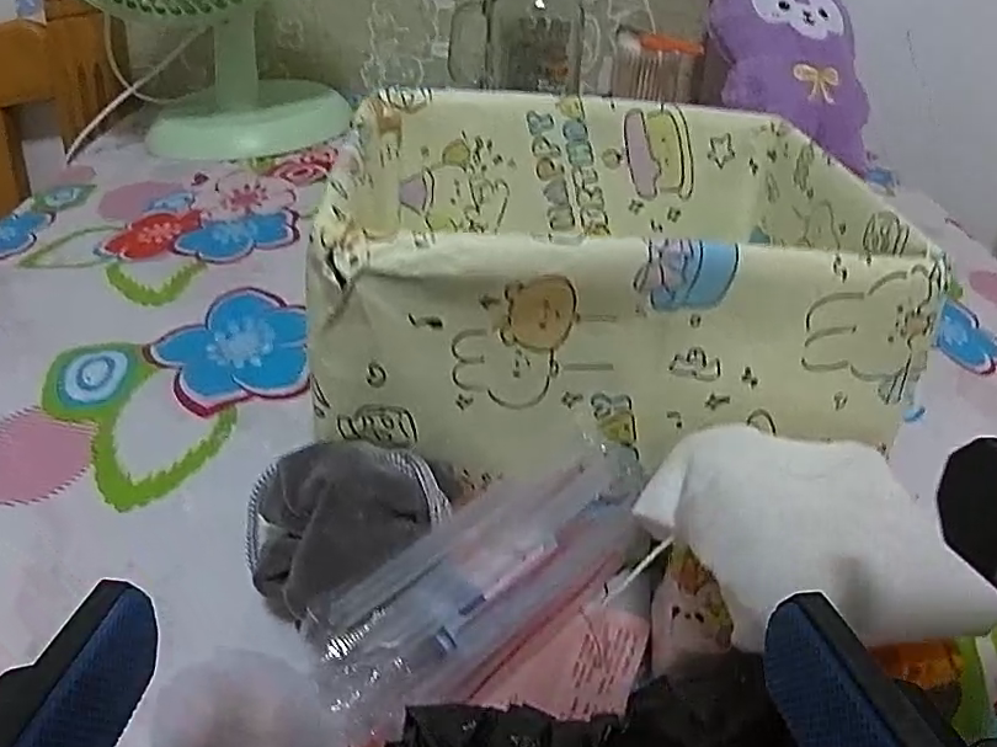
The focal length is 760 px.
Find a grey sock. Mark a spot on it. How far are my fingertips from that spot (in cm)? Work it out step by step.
Where the fingertips would meet: pixel (457, 571), depth ≈ 13.1 cm
Grey sock: pixel (326, 512), depth ≈ 18.2 cm
Ahead = object depth - fingertip depth = 18.2 - 13.1 = 5.1 cm
Right of the fingertips ≈ -3.2 cm
Down from the fingertips ≈ -0.1 cm
Straight-line distance = √(ahead² + right² + down²) = √(5.1² + (-3.2)² + (-0.1)²) = 6.0 cm
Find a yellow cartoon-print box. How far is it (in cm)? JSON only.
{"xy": [623, 315], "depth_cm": 20.4}
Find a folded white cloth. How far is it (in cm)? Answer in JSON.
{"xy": [806, 535], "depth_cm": 15.1}
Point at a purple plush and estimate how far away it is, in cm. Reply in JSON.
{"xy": [796, 42], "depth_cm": 53.4}
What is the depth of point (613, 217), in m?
0.337
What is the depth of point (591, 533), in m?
0.201
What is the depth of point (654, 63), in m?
0.576
